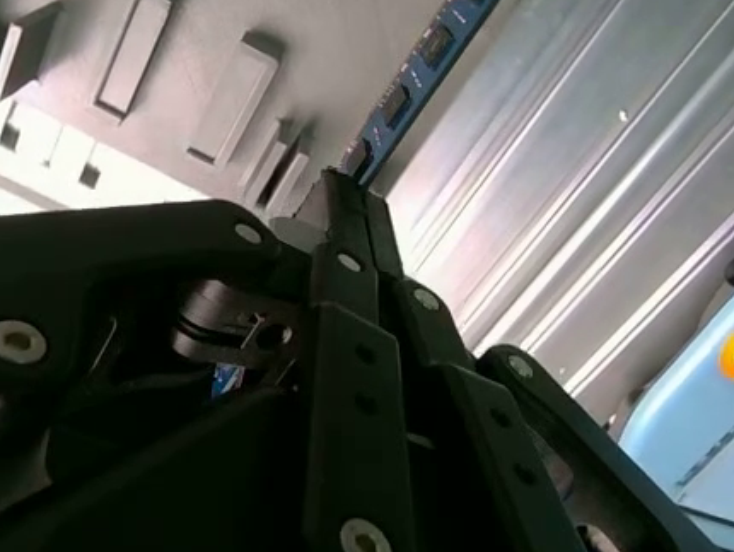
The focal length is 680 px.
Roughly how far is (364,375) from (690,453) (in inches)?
12.69

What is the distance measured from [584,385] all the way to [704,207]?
113 millimetres

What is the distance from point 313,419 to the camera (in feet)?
0.263

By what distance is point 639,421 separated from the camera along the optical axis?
0.350m

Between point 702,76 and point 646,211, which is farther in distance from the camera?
point 646,211

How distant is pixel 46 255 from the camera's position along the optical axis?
3.29 inches

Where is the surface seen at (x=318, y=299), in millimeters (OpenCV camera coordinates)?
(-8, 4, 108)

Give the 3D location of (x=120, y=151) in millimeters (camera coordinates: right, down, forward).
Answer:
(-112, -56, 296)

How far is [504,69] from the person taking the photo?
0.293 meters

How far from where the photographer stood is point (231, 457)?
77 mm

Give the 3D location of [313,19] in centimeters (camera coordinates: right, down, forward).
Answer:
(-2.2, -10.4, 27.2)

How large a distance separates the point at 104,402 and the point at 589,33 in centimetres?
26.2

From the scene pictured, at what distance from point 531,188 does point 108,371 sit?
258 millimetres

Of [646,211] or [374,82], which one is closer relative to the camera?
[374,82]

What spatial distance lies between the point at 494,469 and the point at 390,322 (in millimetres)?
43

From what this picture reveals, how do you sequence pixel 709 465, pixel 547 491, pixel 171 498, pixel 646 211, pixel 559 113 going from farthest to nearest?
pixel 709 465 → pixel 646 211 → pixel 559 113 → pixel 547 491 → pixel 171 498

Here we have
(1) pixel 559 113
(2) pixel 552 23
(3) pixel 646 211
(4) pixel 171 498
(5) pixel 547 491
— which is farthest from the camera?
(3) pixel 646 211

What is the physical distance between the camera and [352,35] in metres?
0.276

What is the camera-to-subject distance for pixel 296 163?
0.914 ft

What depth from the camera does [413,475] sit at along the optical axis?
3.62 inches

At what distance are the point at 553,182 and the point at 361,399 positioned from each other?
0.256 metres

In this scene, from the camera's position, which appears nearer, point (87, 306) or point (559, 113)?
point (87, 306)

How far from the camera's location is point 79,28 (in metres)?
0.267
